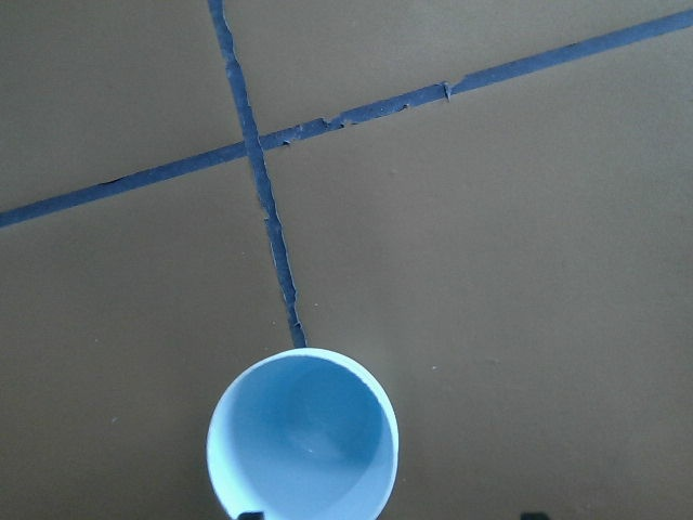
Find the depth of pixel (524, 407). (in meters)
In camera coordinates, pixel (524, 407) has a depth of 0.29 meters.
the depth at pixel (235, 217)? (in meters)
Pixel (235, 217) sits 0.31 meters from the camera.
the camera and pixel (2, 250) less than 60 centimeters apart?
yes
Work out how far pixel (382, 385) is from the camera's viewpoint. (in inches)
In camera coordinates, pixel (382, 385) has a depth of 12 inches.
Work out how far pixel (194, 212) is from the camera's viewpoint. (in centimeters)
The range from the camera to pixel (194, 212) is 32 centimeters.
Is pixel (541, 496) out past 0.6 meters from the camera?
no
